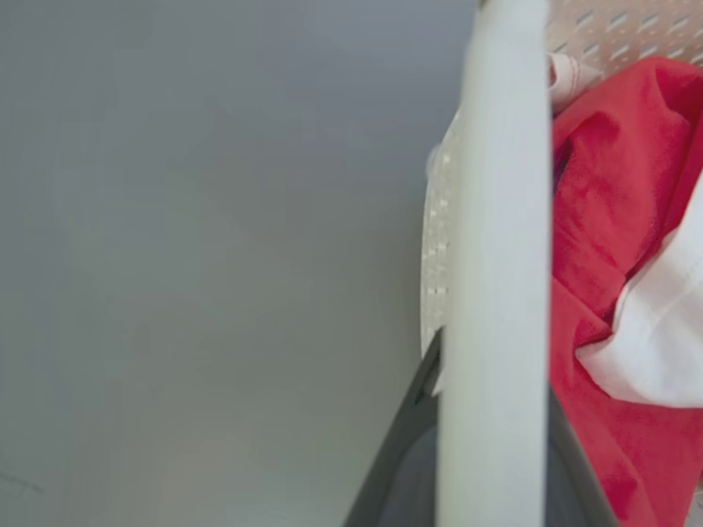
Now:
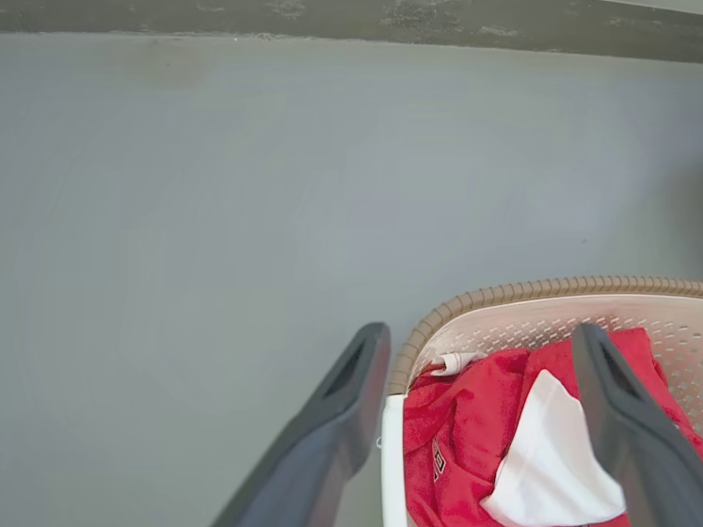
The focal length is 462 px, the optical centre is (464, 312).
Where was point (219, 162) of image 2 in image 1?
out of view
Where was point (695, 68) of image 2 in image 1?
out of view
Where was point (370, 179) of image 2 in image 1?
out of view
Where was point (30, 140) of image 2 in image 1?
out of view
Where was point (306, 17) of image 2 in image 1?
out of view
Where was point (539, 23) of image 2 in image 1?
out of view
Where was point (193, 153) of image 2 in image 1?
out of view
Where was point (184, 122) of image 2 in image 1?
out of view
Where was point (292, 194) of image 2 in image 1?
out of view
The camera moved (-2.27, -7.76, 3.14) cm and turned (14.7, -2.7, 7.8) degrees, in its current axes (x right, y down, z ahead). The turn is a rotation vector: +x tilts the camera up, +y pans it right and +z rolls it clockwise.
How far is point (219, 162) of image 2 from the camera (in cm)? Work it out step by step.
In image 1: out of view, so can't triangulate
Depth ~ 39.6 cm
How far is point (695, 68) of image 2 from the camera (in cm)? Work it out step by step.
In image 1: out of view, so can't triangulate
Depth ~ 66.8 cm
